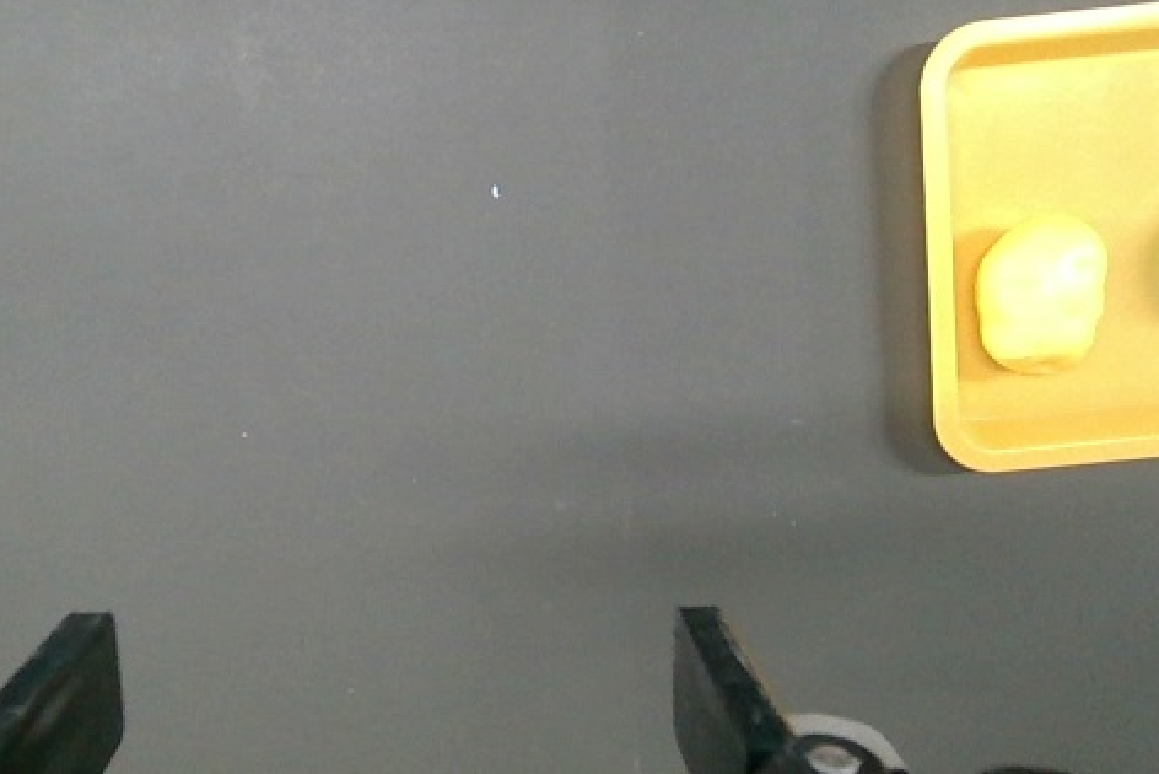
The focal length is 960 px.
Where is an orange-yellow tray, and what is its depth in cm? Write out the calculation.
Pixel: (1098, 116)
Opposite edges: (1077, 13), (1094, 460)
Span in pixels = sqrt((1094 - 1077)^2 + (460 - 13)^2) = 447 px
Actual span: about 26.1 cm
Depth = focal length * actual span / span in pixels = 960 * 26.1 / 447 = 56.1 cm
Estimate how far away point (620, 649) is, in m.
0.616
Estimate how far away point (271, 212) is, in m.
0.585
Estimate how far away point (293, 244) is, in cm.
58.7
